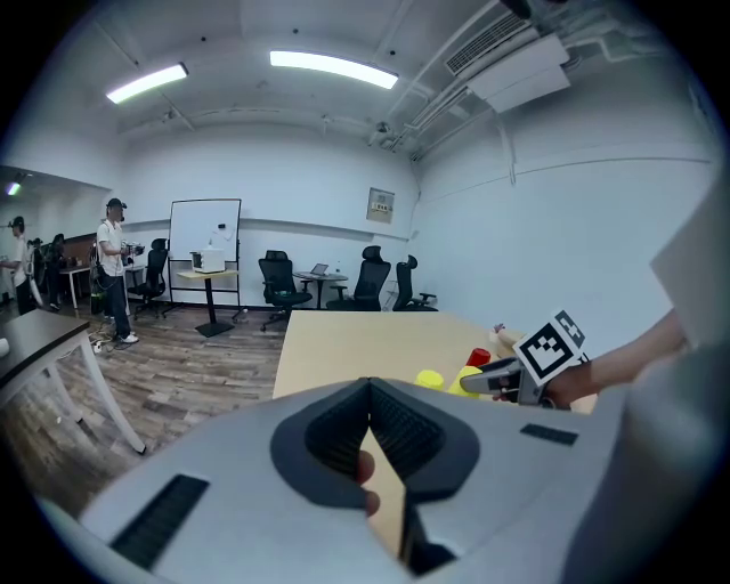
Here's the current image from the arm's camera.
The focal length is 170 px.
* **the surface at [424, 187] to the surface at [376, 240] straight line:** 1.27 meters.
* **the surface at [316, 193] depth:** 2.37 meters.
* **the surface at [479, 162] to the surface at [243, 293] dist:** 3.84 meters.
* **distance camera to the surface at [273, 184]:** 2.14 meters.
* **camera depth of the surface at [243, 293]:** 2.45 meters.
